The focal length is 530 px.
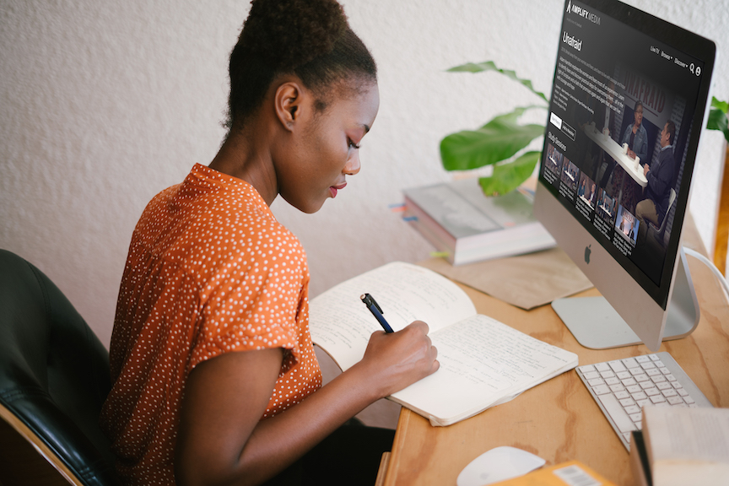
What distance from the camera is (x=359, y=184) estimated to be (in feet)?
5.27

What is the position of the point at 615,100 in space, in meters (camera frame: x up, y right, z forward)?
(0.20, 0.34, 0.73)

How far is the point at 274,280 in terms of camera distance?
566mm

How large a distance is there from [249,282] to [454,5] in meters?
1.12

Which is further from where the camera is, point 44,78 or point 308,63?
point 44,78

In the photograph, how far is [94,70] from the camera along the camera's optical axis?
143 centimetres

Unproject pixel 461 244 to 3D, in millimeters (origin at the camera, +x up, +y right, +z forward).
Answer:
(-3, 192, 1059)

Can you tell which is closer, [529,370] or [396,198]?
[529,370]

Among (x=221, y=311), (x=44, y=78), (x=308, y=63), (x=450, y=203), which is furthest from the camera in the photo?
(x=44, y=78)

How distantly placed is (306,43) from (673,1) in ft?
3.65

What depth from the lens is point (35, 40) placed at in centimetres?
139

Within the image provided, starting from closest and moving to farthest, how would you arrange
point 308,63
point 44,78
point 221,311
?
point 221,311 < point 308,63 < point 44,78

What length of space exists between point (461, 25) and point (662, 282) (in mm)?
995

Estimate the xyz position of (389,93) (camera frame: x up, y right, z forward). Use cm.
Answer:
(42, 7, 150)

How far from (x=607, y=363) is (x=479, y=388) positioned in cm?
20

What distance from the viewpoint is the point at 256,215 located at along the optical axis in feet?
2.02

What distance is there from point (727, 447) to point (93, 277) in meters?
1.70

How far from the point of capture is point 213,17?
140cm

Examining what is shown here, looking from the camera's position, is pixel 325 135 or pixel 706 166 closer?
pixel 325 135

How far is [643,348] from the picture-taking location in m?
0.80

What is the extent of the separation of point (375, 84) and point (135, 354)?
1.57 feet

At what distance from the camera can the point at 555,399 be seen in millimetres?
696

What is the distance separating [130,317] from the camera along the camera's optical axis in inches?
28.4
